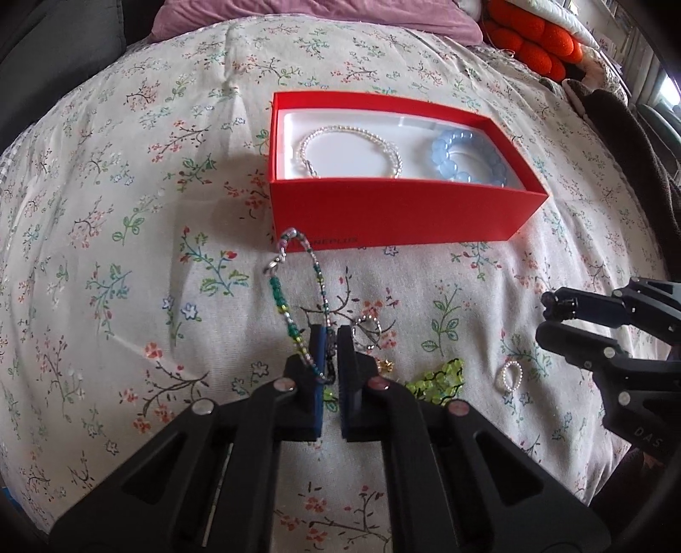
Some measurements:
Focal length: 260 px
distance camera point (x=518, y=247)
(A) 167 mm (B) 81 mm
A
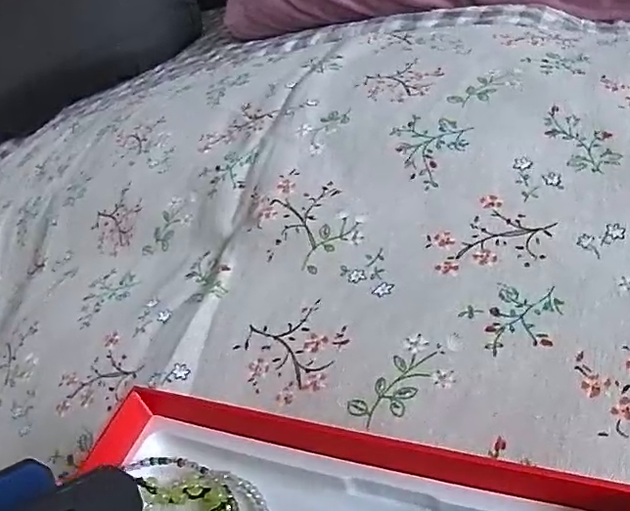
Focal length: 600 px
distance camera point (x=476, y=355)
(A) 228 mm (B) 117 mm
A
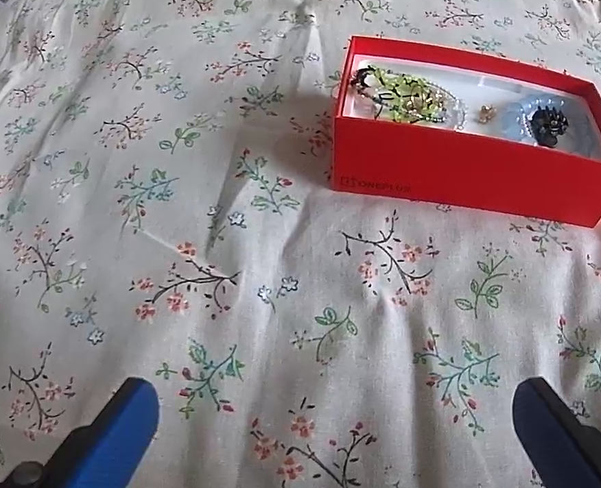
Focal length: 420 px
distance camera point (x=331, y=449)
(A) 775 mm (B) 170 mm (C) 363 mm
B
